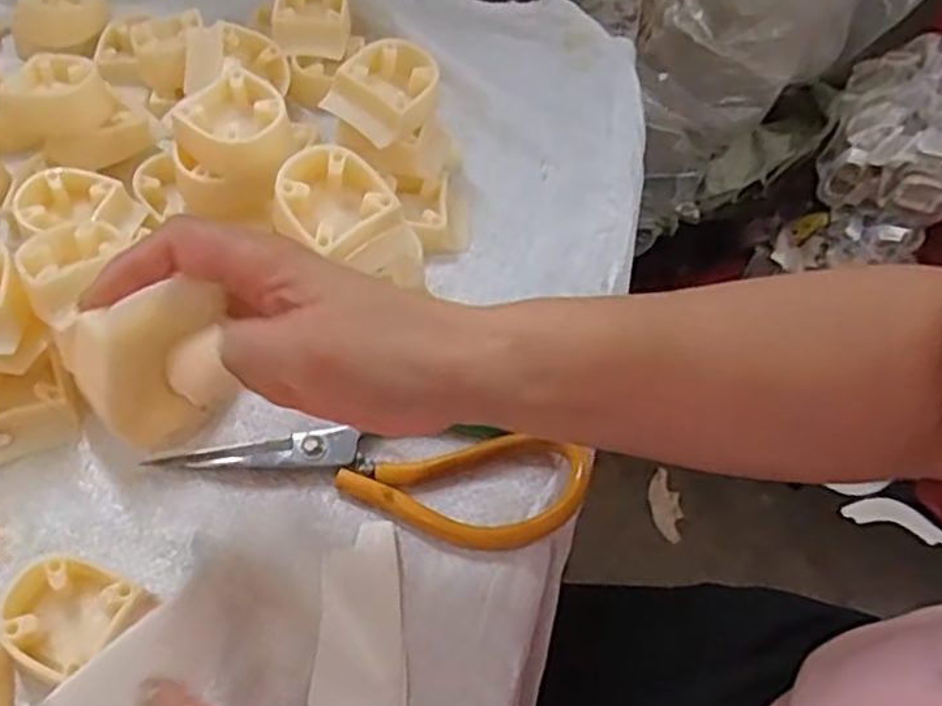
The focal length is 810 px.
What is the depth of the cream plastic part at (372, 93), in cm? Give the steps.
Edges: (419, 47), (358, 132)
Real size ~ 5.6 cm
Size in the image = sqrt((419 - 358)**2 + (132 - 47)**2) = 105 px
Depth = focal length * real size / size in the image = 810 * 5.6 / 105 = 43.2 cm
